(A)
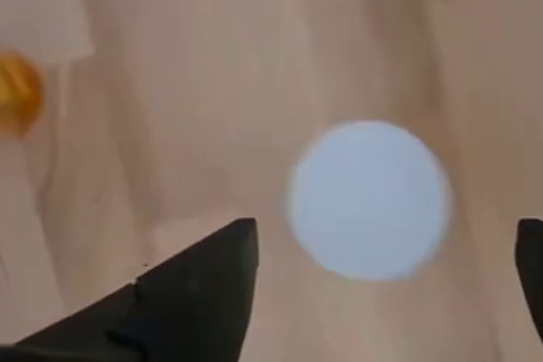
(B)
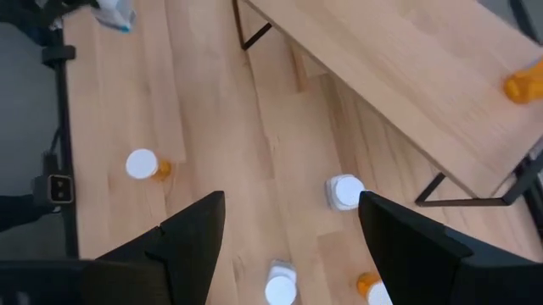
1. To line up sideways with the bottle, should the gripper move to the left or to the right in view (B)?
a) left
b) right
a) left
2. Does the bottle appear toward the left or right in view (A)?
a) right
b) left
a) right
